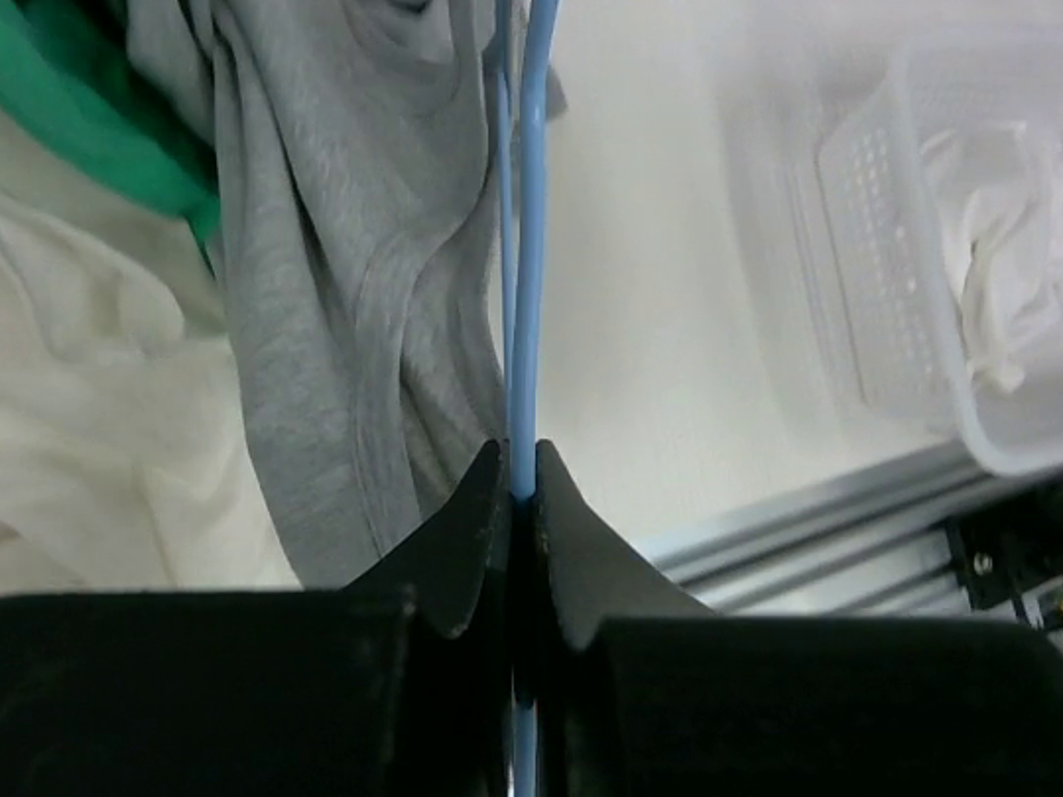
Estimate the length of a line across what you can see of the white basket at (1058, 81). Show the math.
Actual span ≈ 25.6 cm
Edge pixels: (976, 34), (976, 459)
Apparent span = 459 − 34 = 425 px
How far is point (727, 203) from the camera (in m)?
0.502
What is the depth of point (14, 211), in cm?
21.5
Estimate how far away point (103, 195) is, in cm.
25.6
